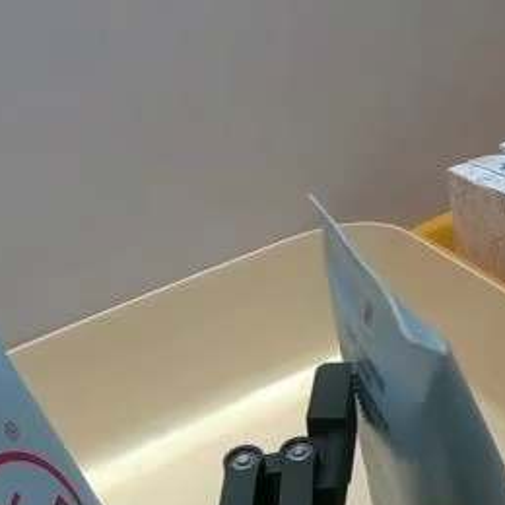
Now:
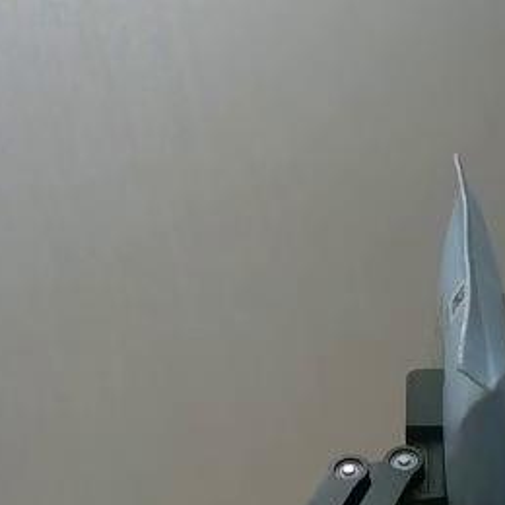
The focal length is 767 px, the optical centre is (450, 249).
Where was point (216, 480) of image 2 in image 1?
out of view
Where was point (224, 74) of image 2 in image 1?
out of view
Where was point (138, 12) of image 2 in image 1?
out of view
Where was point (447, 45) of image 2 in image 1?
out of view
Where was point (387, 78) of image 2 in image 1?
out of view
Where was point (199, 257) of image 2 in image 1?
out of view
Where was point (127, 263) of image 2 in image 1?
out of view
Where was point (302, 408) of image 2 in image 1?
out of view
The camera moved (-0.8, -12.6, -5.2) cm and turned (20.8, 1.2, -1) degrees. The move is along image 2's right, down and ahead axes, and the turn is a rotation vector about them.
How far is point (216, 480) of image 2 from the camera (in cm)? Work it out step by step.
In image 1: out of view, so can't triangulate
Estimated depth ~ 42.5 cm
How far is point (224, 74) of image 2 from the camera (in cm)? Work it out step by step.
In image 1: out of view, so can't triangulate
Estimated depth ~ 42.9 cm
